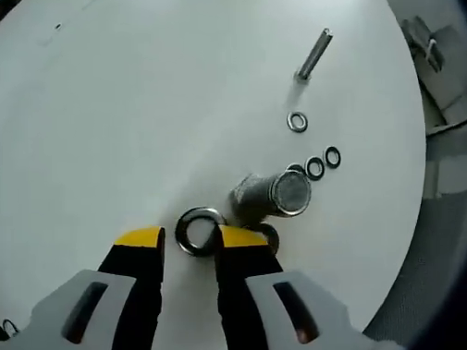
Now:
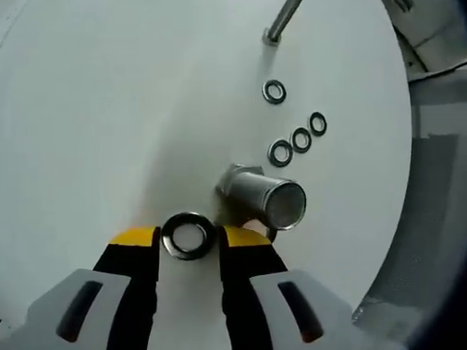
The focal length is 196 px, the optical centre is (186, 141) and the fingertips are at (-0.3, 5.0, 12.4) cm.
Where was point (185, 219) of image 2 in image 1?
[200, 214]
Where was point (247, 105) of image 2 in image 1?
[270, 130]
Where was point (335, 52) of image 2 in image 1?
[358, 96]
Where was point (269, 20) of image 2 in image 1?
[302, 61]
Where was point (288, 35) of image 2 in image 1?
[317, 75]
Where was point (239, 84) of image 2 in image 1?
[268, 110]
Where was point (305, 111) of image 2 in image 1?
[322, 143]
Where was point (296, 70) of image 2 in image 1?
[320, 107]
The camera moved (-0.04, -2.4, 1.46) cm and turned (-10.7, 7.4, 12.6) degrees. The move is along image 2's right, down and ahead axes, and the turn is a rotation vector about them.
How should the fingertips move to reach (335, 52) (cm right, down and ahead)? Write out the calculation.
Match in image 1: (358, 96)
Lens distortion: significant, but it mostly cancels in the depth
Without the rotation = (358, 96) rotated by (10.7, -7.4, -12.6) degrees = (312, 28)
Parallax in y = 28 - 52 = -24 px
Pixels from centre = 28 - 141 = -113 px
Depth = (focal length * move down - pixels from centre * move ahead) / parallax = (196 * (-2.4) - (-113) * 1.46) / (-24) = (-470.4 - (-164.98)) / (-24) = -305.42 / (-24) = 12.7 cm
Right of the camera ≈ 13.6 cm
Down from the camera ≈ -8.2 cm
From the fingertips = (right, down, depth) - fingertips = (13.6, -8.2, 12.7) - (-0.3, 5.0, 12.4) = (13.9, -13.2, 0.3) cm
Between the fingers? no
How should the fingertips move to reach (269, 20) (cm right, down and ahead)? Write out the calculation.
Match in image 1: (302, 61)
Lens distortion: too large to triangulate
Depth by eye ≈ 14.0 cm
Right of the camera ≈ 7.4 cm
Down from the camera ≈ -10.9 cm
From the fingertips = (right, down, depth) - fingertips = (7.4, -10.9, 14.0) - (-0.3, 5.0, 12.4) = (7.7, -15.9, 1.6) cm
Between the fingers? no
